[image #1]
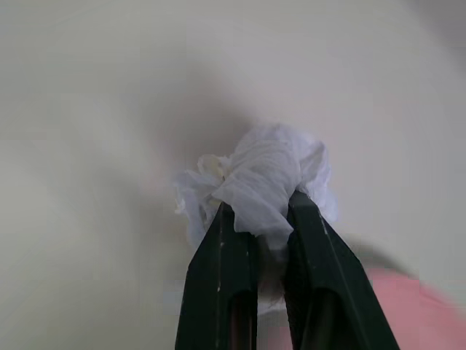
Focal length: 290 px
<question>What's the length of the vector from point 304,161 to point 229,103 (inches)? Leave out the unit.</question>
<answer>4.0</answer>
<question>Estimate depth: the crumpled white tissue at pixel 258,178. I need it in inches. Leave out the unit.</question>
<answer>2.9</answer>
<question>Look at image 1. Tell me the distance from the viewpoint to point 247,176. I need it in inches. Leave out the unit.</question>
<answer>2.9</answer>
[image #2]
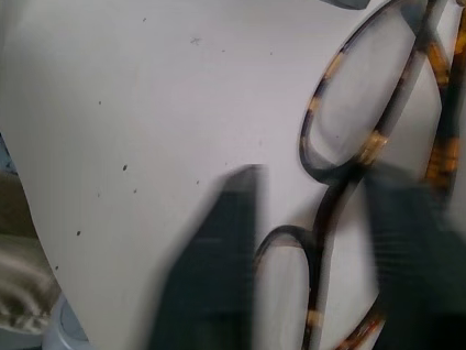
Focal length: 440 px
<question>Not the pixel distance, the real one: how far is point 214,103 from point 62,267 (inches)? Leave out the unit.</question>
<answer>4.4</answer>
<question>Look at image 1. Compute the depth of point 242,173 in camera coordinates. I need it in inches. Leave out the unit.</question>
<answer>3.0</answer>
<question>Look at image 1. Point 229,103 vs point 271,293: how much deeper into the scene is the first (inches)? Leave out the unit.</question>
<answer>4.6</answer>
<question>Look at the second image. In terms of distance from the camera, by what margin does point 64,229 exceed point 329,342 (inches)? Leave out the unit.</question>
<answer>3.8</answer>
